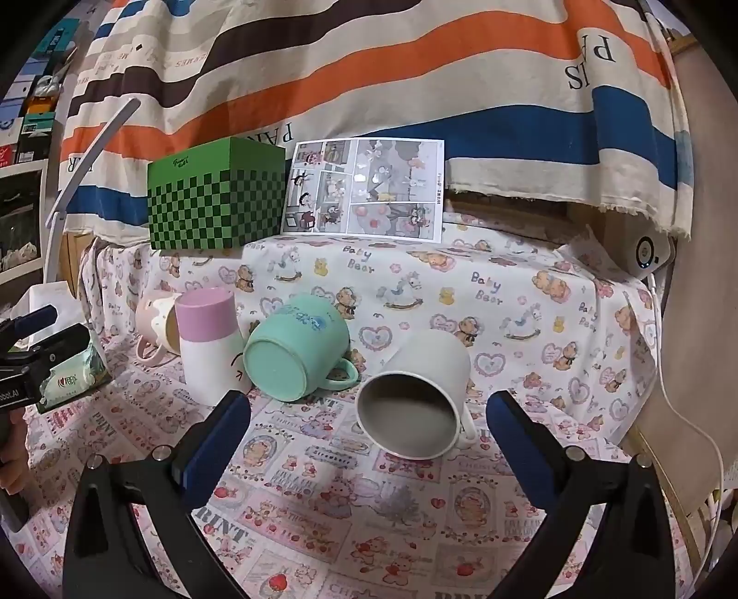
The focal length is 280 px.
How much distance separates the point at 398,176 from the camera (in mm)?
360

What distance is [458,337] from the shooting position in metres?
0.29

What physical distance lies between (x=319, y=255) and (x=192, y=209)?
17.9 centimetres

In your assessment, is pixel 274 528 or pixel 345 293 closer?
pixel 274 528

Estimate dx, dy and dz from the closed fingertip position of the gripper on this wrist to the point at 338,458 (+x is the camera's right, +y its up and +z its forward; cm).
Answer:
(-2.6, -8.4, 7.8)

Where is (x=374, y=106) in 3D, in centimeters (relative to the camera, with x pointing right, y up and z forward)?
(0.7, 29.9, 33.8)

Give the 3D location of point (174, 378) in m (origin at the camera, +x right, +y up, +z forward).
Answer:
(-0.236, -0.082, 0.278)

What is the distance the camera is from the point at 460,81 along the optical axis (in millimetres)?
255

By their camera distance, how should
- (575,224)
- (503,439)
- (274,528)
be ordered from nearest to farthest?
(503,439), (274,528), (575,224)

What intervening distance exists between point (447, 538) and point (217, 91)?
1.871ft

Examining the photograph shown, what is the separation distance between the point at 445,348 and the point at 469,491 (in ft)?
0.41

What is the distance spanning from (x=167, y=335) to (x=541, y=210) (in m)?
0.55

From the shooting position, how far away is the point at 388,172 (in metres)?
0.36

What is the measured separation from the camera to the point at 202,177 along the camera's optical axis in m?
0.27

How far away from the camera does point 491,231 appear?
34.8 centimetres

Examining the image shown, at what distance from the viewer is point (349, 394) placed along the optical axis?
29.2 centimetres

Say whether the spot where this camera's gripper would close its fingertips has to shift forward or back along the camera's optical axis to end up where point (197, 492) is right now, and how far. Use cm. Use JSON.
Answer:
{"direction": "back", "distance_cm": 7.3}

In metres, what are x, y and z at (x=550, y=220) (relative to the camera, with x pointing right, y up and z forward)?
(0.269, 0.134, 0.344)

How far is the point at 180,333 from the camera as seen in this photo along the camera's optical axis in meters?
0.23

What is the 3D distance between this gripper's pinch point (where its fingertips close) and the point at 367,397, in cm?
10.1

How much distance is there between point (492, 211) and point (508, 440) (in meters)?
0.35

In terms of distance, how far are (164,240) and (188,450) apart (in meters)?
0.37

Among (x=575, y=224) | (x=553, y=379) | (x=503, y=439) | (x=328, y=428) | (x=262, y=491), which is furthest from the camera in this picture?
(x=575, y=224)

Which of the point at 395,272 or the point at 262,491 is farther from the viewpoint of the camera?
the point at 395,272

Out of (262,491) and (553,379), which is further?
(553,379)

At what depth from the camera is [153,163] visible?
0.27m

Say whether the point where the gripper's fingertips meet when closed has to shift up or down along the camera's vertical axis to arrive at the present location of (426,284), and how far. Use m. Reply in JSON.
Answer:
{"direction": "up", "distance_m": 0.061}
